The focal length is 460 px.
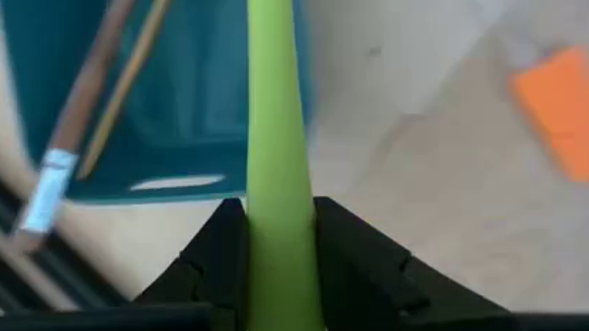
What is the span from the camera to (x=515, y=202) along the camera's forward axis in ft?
0.80

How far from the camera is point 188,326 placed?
36 mm

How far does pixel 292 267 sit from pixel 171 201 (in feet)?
0.43

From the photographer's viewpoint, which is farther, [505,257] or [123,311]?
[505,257]

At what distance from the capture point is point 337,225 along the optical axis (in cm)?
9.2

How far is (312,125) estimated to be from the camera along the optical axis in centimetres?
25.8

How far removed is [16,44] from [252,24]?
159 millimetres

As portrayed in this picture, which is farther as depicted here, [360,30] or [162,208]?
[162,208]

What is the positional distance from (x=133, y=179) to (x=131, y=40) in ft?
0.28

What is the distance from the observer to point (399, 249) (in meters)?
0.08

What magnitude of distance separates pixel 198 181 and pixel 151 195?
0.143ft

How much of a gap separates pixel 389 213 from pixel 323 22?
0.358 feet

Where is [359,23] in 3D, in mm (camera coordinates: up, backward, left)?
(74, -240, -33)

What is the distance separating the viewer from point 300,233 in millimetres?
89

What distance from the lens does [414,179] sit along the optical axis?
0.25 meters

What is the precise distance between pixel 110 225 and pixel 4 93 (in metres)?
0.12

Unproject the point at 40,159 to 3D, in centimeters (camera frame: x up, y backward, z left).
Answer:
(0.2, -21.8, 12.8)

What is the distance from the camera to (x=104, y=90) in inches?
9.18

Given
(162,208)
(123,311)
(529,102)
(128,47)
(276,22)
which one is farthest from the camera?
(162,208)

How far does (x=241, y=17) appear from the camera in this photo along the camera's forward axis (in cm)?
25.0

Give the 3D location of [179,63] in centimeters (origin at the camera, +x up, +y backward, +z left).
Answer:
(6.1, -26.4, 6.8)

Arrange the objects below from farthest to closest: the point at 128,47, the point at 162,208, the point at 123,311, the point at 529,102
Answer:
the point at 162,208 > the point at 128,47 > the point at 529,102 > the point at 123,311

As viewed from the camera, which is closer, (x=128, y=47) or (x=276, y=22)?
(x=276, y=22)
